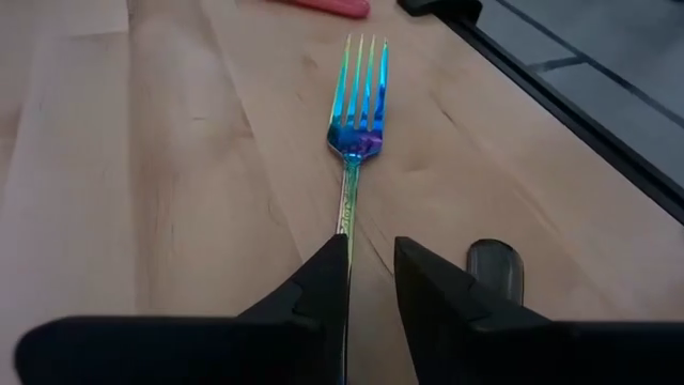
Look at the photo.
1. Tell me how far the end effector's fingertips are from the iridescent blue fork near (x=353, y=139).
0.051 m
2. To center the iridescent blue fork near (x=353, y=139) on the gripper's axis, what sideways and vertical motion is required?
0.007 m to the left, 0.029 m up
